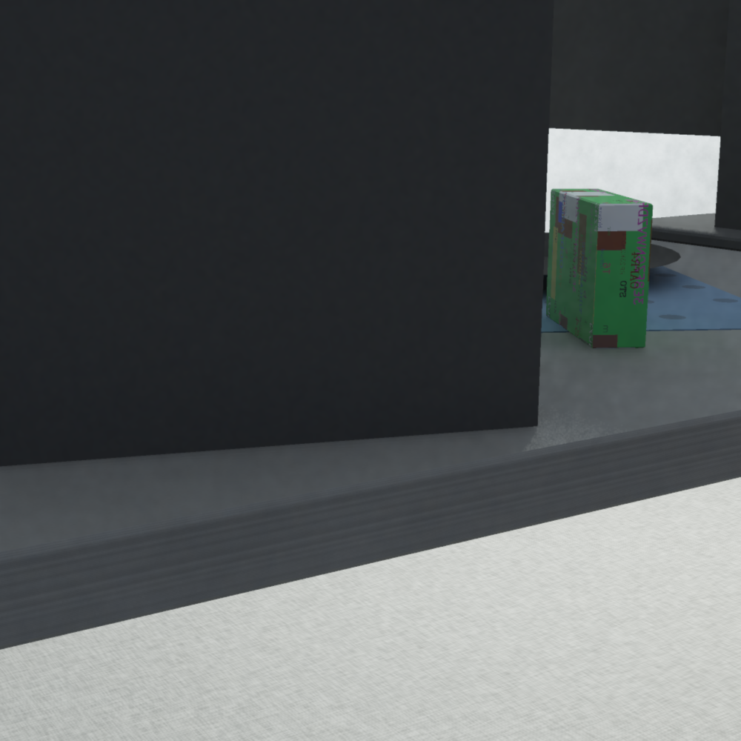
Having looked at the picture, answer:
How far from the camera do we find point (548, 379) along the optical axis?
1.900 ft

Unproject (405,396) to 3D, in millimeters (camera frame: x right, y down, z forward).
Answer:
(13, 10, 479)

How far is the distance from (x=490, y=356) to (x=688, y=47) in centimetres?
75.1

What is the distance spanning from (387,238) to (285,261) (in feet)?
0.125

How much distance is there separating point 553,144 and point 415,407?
3.010 metres

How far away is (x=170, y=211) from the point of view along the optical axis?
0.439m

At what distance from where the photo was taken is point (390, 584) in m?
2.171

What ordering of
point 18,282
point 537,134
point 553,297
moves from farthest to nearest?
point 553,297
point 537,134
point 18,282

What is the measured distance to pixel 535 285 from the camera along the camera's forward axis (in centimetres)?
48.5

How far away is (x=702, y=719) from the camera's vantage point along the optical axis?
1720 millimetres

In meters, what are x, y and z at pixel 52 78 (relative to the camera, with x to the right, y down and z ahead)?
(-0.103, -0.095, 0.419)

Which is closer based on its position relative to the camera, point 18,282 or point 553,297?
point 18,282

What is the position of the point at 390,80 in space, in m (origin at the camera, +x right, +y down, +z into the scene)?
(0.007, -0.101, 0.452)

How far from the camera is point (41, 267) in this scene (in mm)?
430

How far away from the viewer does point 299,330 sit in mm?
462

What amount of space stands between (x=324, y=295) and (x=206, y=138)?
69mm

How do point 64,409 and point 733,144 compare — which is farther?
point 733,144

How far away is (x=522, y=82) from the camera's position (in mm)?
466

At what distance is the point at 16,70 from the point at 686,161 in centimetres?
320.7

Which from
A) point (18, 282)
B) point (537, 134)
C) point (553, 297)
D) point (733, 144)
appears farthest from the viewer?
point (733, 144)

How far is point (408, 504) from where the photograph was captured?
1.440 ft
